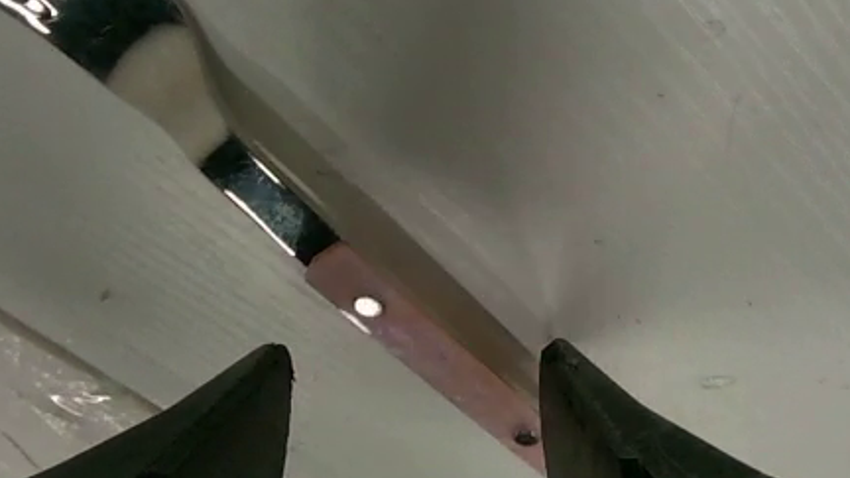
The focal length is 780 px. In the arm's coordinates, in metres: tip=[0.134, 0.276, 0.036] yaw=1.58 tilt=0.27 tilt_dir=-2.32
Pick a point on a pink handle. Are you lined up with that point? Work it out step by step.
Pink handle: at (339, 272)
Going straight down, the gripper lands at: (419, 335)
Error right in the picture ≈ -0.015 m
Error up in the picture ≈ 0.015 m
Picture right, in the arm's axes = (cos(yaw), sin(yaw)) = (cos(1.58), sin(1.58)) = (-0.009, 1.000)
Picture up, in the arm's axes = (-sin(yaw), cos(yaw)) = (-1.000, -0.009)
Move = error right × picture right + error up × picture up = -0.015 × (-0.009, 1.000) + 0.015 × (-1.000, -0.009) = (-0.015, -0.015) m
Goal = tip + move = (0.134, 0.276) + (-0.015, -0.015) = (0.119, 0.261) m
Distance to move = √((-0.015)² + (-0.015)²) = 0.021 m
Lined up (within 0.02 m)? 0.021 ≥ 0.02, so no
